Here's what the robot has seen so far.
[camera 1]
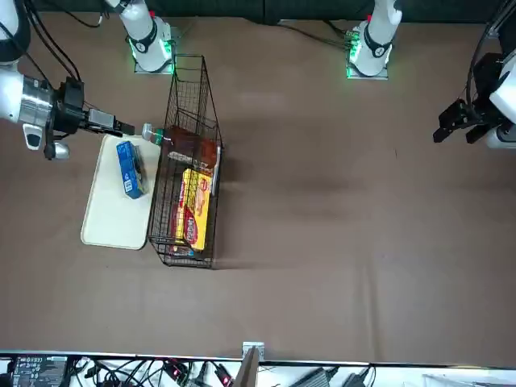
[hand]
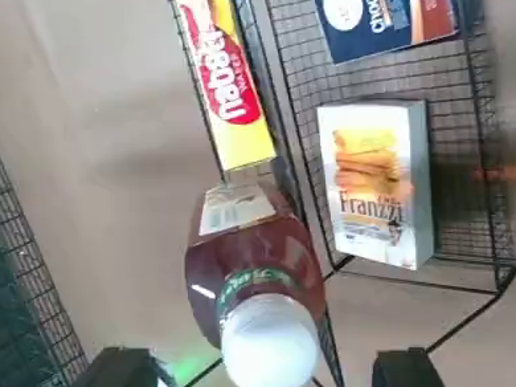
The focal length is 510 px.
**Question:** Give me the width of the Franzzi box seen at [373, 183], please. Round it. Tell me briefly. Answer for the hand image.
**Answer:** About 10 centimetres.

